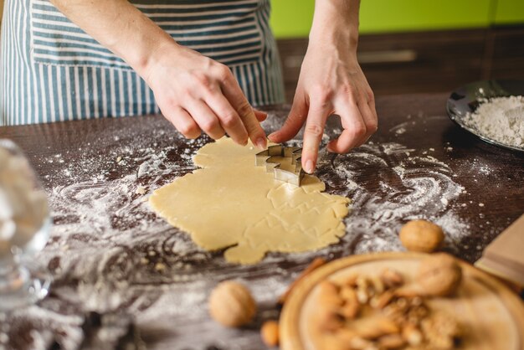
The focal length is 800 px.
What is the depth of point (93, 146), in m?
1.06
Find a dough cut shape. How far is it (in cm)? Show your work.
Pixel: (248, 206)
Endpoints: (157, 189), (345, 228)
Span in the image = sqrt((345 - 157)**2 + (228 - 189)**2) = 192 px
Physical span ~ 22.1 cm
Distance = focal length * physical span / span in the image = 800 * 22.1 / 192 = 92.1 cm
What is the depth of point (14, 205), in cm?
73.9
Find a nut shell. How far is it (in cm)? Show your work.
Pixel: (232, 304)
Endpoints: (213, 290), (251, 319)
Span in the image = sqrt((251 - 213)**2 + (319 - 290)**2) = 48 px
Physical span ~ 4.5 cm
Distance = focal length * physical span / span in the image = 800 * 4.5 / 48 = 75.0 cm
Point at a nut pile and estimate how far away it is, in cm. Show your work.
Pixel: (380, 316)
Endpoints: (318, 305), (459, 328)
Span in the image = sqrt((459 - 318)**2 + (328 - 305)**2) = 143 px
Physical span ~ 13.1 cm
Distance = focal length * physical span / span in the image = 800 * 13.1 / 143 = 73.3 cm
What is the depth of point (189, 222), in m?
0.90
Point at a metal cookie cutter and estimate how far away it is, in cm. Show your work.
Pixel: (276, 164)
Endpoints: (259, 152), (303, 173)
Span in the image = sqrt((303 - 259)**2 + (173 - 152)**2) = 49 px
Physical span ~ 6.2 cm
Distance = focal length * physical span / span in the image = 800 * 6.2 / 49 = 101.2 cm
